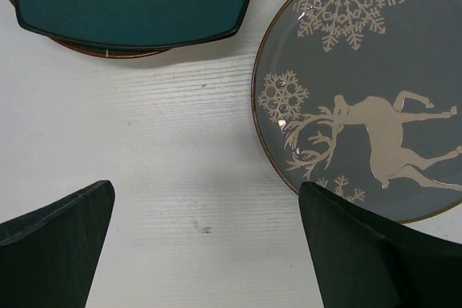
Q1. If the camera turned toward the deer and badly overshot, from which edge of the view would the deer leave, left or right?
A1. Left

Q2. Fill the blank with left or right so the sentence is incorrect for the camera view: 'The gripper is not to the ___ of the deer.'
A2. Left

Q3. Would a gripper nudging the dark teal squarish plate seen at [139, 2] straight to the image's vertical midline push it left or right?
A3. Right

